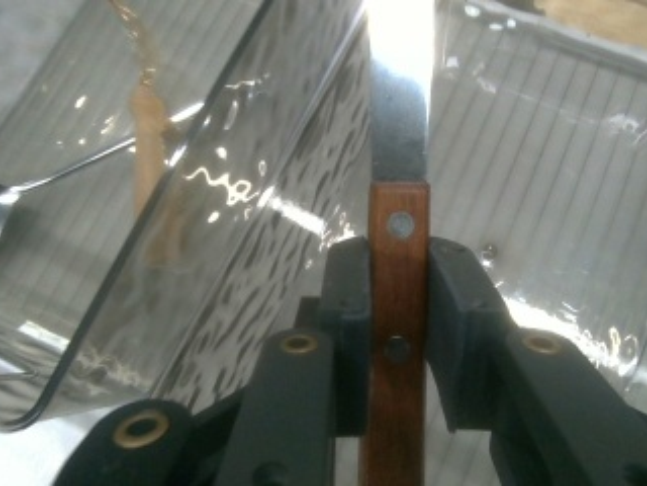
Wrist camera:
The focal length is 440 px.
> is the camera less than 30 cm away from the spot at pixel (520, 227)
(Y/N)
Y
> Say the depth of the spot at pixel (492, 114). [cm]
Approx. 21.3 cm
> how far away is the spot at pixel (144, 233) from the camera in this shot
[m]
Approx. 0.141 m
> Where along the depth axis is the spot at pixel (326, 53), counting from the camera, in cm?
Approx. 21.9 cm
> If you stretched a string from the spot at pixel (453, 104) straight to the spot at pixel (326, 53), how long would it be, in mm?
Approx. 69 mm
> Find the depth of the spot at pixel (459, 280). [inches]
Approx. 2.9 in
